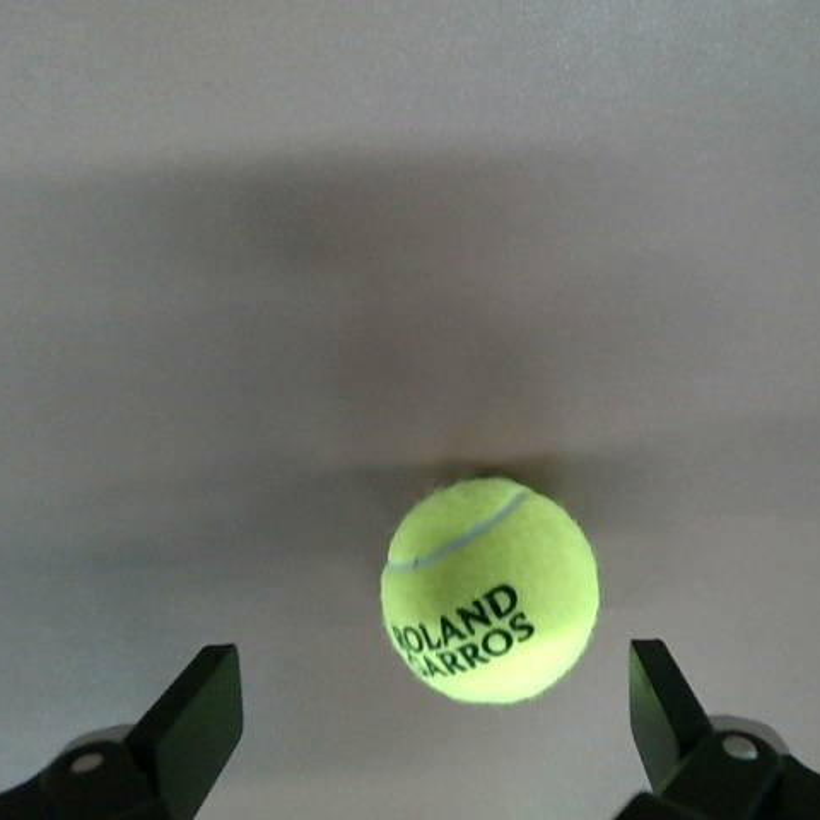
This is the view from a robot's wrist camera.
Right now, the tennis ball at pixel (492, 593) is 2.2 cm from the gripper tips.
